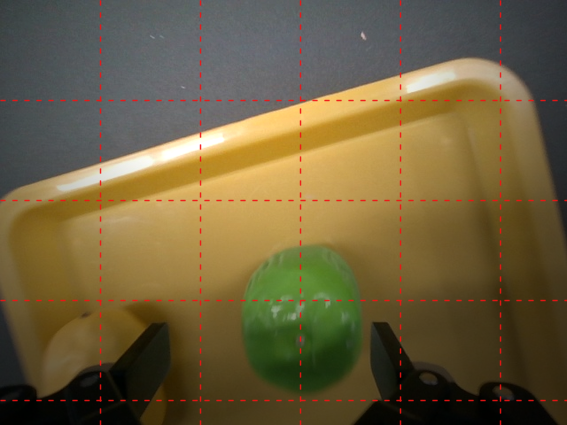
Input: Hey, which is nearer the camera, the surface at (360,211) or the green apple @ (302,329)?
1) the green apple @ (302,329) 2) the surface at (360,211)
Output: 1
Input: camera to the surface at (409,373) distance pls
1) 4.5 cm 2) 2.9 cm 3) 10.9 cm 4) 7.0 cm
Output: 3
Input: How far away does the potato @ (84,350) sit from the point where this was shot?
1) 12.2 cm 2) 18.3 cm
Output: 2
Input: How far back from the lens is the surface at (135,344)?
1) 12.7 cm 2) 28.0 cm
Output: 1
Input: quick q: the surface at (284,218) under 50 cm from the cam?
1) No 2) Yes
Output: 2
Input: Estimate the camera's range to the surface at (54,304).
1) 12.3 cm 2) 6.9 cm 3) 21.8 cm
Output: 3
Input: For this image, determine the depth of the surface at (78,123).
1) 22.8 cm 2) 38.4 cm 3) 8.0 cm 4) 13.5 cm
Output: 1
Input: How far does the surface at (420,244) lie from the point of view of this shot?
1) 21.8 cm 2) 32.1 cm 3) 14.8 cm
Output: 1
